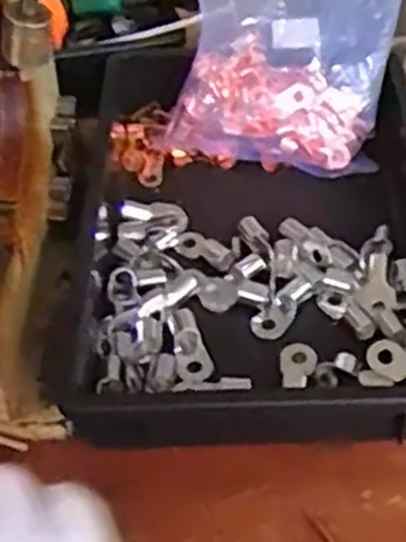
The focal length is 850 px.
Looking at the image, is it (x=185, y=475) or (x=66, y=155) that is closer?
(x=185, y=475)

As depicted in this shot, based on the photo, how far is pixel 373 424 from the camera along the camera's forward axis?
0.491 metres

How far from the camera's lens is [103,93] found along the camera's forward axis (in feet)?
2.398

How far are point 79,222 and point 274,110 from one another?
0.583 ft

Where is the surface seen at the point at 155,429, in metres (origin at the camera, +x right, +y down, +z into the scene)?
(-0.028, 0.092, 0.503)

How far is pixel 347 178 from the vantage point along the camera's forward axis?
2.263 ft

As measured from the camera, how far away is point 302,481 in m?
0.499

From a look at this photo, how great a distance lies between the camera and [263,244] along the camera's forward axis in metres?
0.617

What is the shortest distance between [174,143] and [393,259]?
0.210 m

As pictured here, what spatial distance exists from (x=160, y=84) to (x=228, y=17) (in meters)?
0.082

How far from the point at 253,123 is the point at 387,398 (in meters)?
0.280

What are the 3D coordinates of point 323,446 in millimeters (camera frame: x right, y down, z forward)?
(72, 105, 512)

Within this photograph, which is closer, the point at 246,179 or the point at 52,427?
the point at 52,427

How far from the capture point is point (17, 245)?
0.524m

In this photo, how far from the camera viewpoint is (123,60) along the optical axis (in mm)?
715

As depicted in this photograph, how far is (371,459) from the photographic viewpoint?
1.662 ft

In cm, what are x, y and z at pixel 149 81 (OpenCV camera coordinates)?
(-4.6, -16.3, 73.3)

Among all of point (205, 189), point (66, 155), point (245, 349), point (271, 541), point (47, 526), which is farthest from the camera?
point (205, 189)

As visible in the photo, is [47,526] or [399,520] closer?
[47,526]

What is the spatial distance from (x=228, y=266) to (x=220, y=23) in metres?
0.237

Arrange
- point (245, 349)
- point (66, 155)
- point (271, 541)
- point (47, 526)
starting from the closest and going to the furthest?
point (47, 526)
point (271, 541)
point (245, 349)
point (66, 155)

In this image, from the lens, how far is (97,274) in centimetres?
59.3

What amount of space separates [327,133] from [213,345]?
203mm
